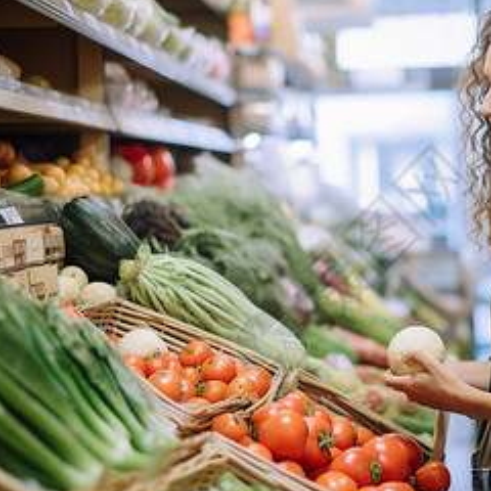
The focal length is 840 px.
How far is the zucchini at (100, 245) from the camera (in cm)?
258.0
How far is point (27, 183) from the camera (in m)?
2.674
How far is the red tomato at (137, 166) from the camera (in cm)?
388.7
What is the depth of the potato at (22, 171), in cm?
276.2
